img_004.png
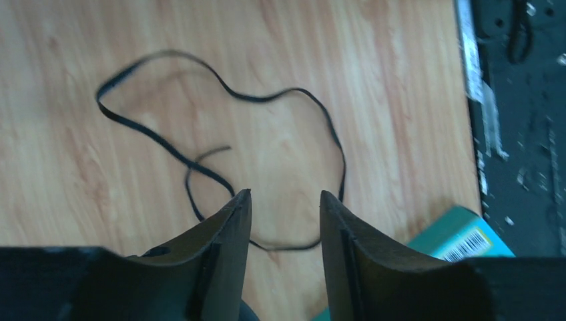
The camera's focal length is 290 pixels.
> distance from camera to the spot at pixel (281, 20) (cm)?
25.9 centimetres
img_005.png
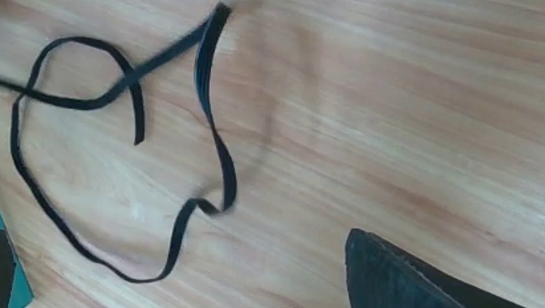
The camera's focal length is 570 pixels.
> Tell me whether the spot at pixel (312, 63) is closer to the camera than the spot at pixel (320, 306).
yes
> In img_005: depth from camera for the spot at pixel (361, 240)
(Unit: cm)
14.1 centimetres
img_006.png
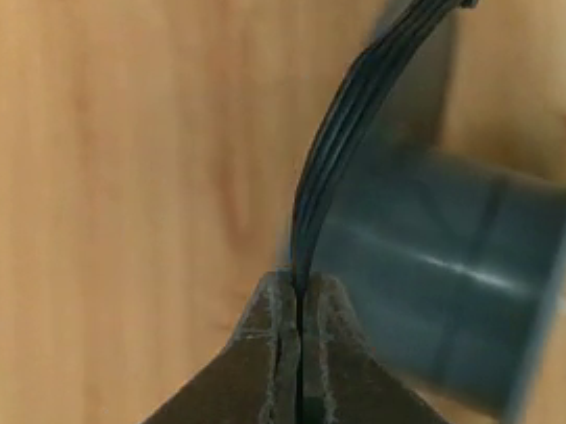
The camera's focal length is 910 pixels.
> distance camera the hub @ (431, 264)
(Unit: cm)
26.5 centimetres
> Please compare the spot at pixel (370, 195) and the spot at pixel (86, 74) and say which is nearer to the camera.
the spot at pixel (370, 195)
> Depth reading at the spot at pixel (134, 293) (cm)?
45.2 centimetres
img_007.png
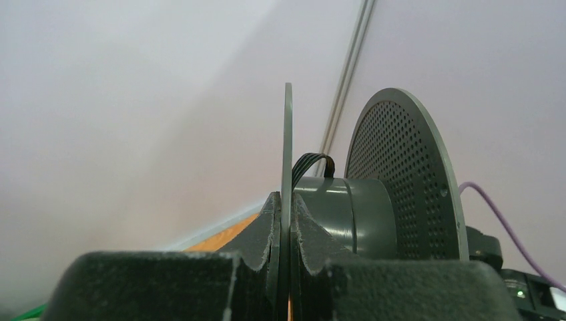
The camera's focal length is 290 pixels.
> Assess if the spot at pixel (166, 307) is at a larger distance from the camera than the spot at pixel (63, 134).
no
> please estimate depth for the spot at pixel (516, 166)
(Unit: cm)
66.8 centimetres
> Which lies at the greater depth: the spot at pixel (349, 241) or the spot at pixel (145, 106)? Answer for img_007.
the spot at pixel (145, 106)
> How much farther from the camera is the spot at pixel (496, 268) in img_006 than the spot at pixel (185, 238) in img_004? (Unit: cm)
17.6 centimetres
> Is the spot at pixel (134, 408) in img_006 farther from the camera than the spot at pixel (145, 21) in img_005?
yes
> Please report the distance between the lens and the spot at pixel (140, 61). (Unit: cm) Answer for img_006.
44.7 centimetres
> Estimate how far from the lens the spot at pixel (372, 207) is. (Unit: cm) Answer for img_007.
16.4 centimetres
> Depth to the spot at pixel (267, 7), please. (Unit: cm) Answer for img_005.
26.5 centimetres
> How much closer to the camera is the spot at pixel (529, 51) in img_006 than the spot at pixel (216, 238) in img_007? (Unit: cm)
44.2 centimetres
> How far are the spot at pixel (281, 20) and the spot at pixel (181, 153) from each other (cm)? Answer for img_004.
15.5 centimetres
